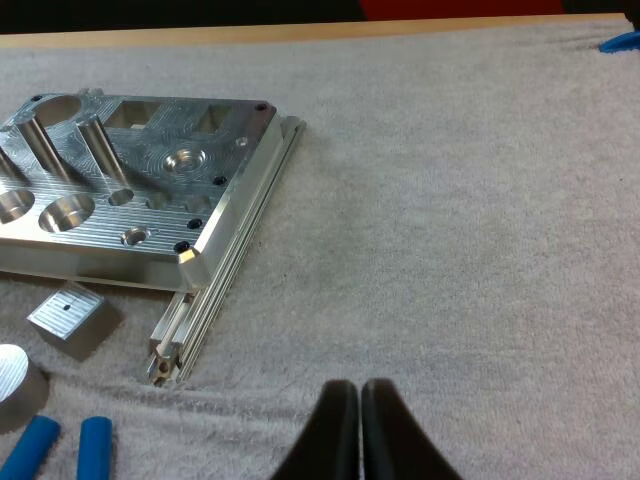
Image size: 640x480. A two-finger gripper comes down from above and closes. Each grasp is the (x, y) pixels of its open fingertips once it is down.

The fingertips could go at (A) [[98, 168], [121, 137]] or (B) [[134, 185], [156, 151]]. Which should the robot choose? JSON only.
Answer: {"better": "A", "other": "misses"}

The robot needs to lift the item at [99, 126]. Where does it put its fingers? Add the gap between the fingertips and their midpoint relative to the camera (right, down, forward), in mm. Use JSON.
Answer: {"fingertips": [[65, 163], [140, 142]], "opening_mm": 57, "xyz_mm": [-171, -74, 465]}

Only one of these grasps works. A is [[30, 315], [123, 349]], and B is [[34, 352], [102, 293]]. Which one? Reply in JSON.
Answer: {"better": "A", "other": "blocked"}

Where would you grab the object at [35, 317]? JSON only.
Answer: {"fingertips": [[22, 326], [132, 337]]}

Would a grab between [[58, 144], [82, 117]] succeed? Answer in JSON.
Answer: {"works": false, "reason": "finger_hits_object"}

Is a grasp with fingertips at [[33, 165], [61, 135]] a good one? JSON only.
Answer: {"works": true}

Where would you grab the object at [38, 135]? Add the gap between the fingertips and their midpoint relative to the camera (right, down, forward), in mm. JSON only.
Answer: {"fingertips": [[26, 148], [65, 151]], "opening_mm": 37, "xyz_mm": [-221, -79, 482]}

